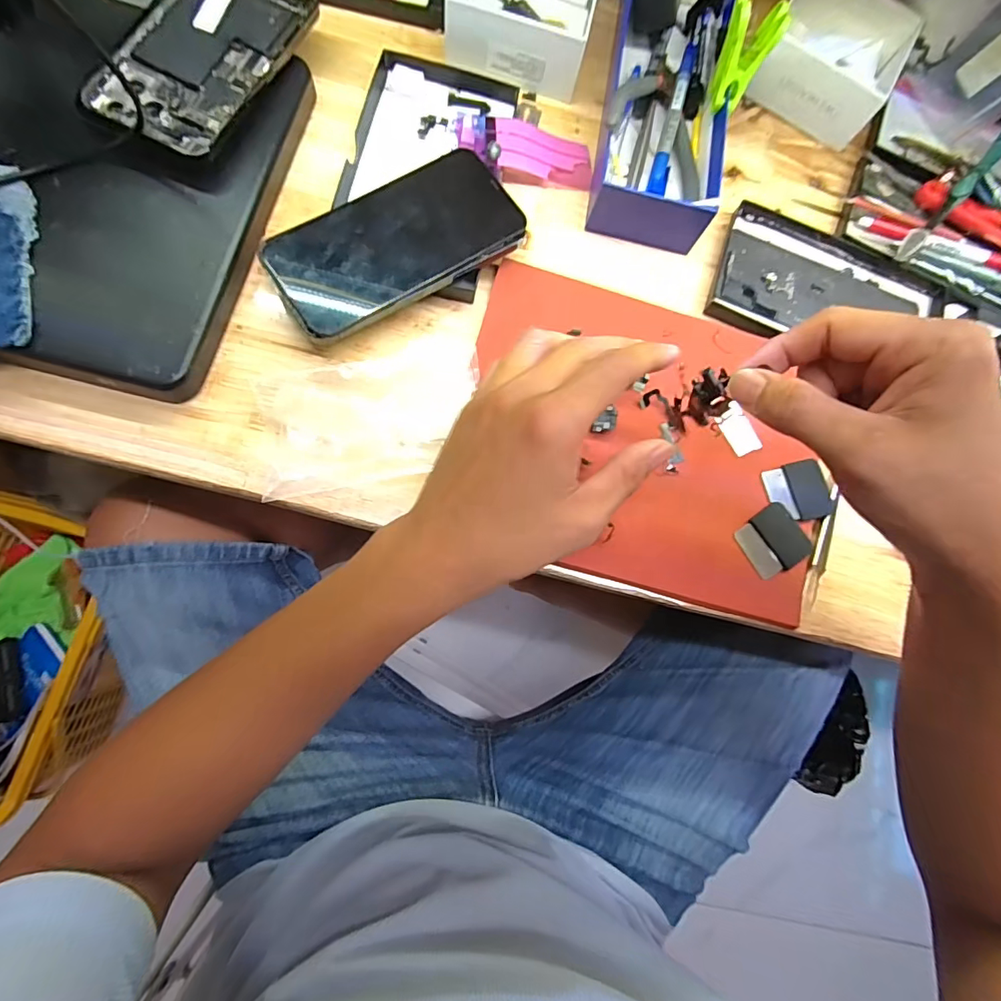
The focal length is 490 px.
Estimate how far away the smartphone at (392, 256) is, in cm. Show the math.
Opposite edges: (281, 300), (506, 193)
Physical span across the view ≈ 15.6 cm
Apparent span = √((506 − 281)² + (300 − 193)²) = 249 px
Depth = focal length × physical span ÷ apparent span = 490 × 15.6 ÷ 249 = 30.7 cm
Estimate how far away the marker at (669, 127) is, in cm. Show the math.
Opposite edges: (693, 38), (654, 195)
Physical span across the view ≈ 12.3 cm
Apparent span = √((693 − 654)² + (195 − 38)²) = 162 px
Depth = focal length × physical span ÷ apparent span = 490 × 12.3 ÷ 162 = 37.2 cm
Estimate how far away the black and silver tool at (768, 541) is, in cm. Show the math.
Opposite edges: (754, 514), (792, 569)
Physical span across the view ≈ 4.3 cm
Apparent span = √((792 − 754)² + (569 − 514)²) = 67 px
Depth = focal length × physical span ÷ apparent span = 490 × 4.3 ÷ 67 = 31.4 cm
